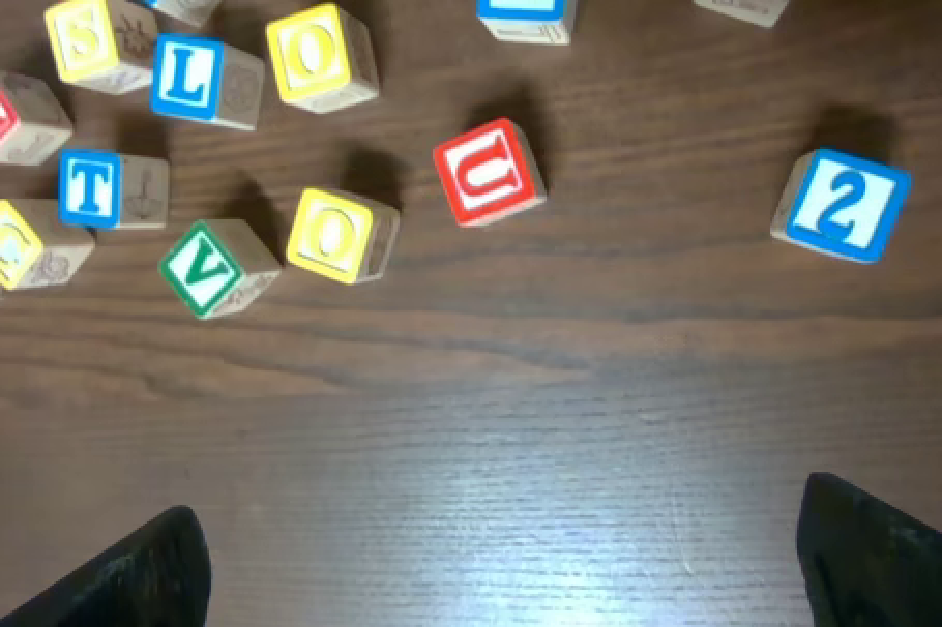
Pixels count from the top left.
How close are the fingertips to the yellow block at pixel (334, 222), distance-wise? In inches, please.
about 7.0 inches
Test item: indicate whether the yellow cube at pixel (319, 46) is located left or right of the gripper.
left
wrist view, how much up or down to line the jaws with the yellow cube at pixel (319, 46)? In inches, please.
2.2 inches up
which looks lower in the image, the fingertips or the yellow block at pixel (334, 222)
the fingertips
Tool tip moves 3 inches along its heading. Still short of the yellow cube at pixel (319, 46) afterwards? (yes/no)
yes
